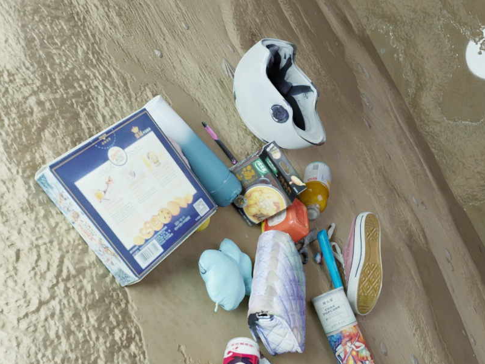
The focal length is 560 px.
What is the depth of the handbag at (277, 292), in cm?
94.8
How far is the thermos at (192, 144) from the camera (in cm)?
94.6
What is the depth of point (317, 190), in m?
1.27
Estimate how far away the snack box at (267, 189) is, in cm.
103.4
